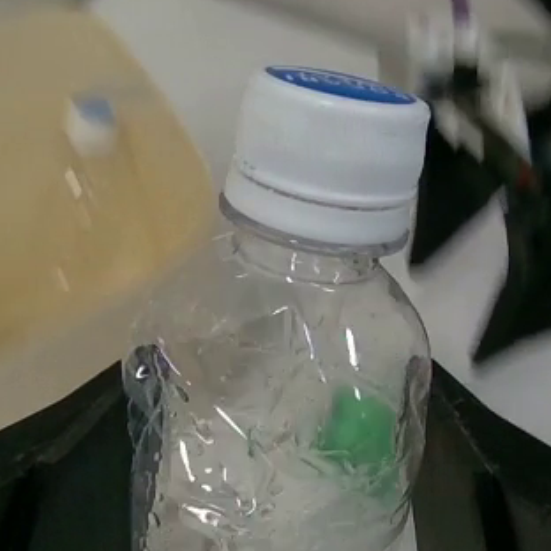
the white cap at (329, 159) width estimate - 2.9 cm
